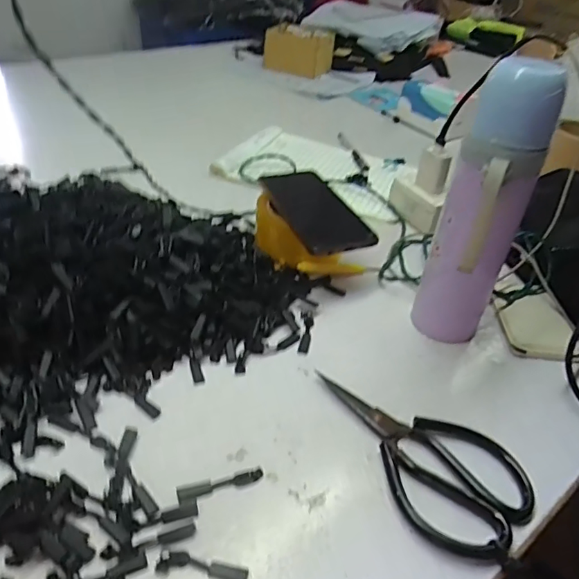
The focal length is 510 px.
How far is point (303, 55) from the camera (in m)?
1.11
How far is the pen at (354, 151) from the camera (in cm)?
81.2
